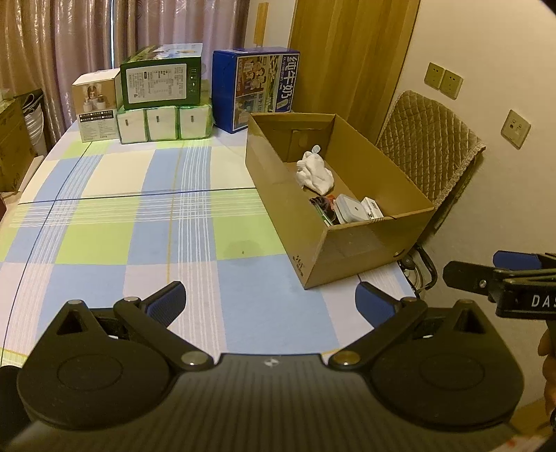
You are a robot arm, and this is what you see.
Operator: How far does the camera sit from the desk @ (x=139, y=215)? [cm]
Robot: 43.9 cm
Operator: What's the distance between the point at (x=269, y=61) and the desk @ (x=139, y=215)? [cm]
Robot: 52.8 cm
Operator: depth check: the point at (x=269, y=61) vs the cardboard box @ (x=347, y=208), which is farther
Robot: The point at (x=269, y=61)
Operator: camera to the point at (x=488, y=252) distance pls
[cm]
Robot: 61.8 cm
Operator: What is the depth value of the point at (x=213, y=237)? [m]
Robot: 0.430 m
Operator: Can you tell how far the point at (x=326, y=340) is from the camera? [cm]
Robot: 32.1 cm
